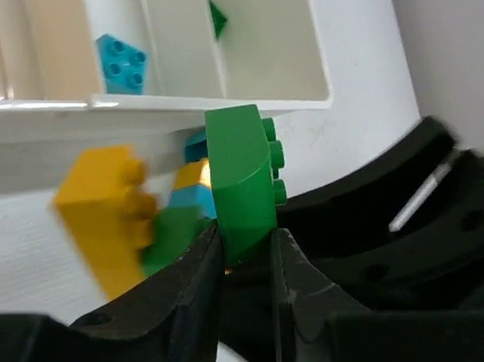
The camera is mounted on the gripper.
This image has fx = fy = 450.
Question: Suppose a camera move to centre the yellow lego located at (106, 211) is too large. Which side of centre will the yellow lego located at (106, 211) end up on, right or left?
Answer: right

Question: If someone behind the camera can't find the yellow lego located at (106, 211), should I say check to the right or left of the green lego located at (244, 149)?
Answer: left

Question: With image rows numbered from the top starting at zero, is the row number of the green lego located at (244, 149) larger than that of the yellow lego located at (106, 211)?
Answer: no

